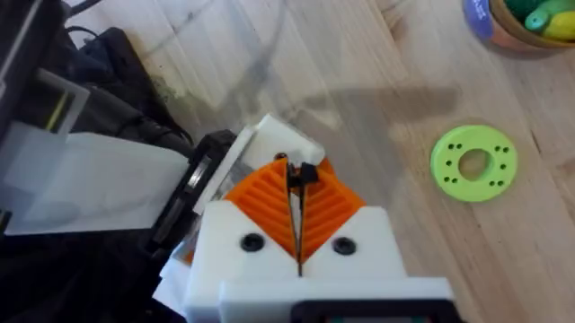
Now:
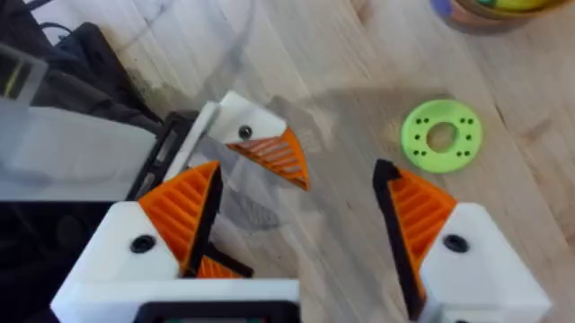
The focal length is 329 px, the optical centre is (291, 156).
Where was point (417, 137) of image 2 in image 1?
[448, 163]
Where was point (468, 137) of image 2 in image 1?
[503, 166]
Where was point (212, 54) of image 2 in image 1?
[238, 65]
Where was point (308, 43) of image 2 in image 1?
[338, 59]
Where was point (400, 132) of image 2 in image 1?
[430, 156]
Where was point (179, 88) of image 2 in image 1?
[202, 97]
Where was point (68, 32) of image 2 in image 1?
[94, 36]
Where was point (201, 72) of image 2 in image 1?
[226, 82]
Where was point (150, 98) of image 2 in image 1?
[173, 106]
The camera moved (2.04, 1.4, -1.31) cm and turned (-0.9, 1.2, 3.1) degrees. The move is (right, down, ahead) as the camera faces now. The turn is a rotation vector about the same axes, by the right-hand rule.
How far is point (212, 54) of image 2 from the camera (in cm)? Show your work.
Same point in image 1: (238, 65)
Lens distortion: small
With the camera's turn undone = (238, 65) rotated by (0.9, -1.2, -3.1) degrees = (226, 62)
Disparity in x = 226 - 212 = 14 px
Pixels from centre = 226 - 291 = -65 px
Depth = (focal length · move right - pixels from centre · move ahead) / disparity = (329 · 2.04 - (-65) · (-1.31)) / 14 = (671.16 - 85.15) / 14 = 586.01 / 14 = 41.9 cm
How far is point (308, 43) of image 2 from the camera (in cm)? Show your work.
Same point in image 1: (338, 59)
Lens distortion: small
With the camera's turn undone = (338, 59) rotated by (0.9, -1.2, -3.1) degrees = (326, 51)
Disparity in x = 326 - 308 = 18 px
Pixels from centre = 326 - 291 = 35 px
Depth = (focal length · move right - pixels from centre · move ahead) / disparity = (329 · 2.04 - 35 · (-1.31)) / 18 = (671.16 - (-45.85)) / 18 = 717.01 / 18 = 39.8 cm
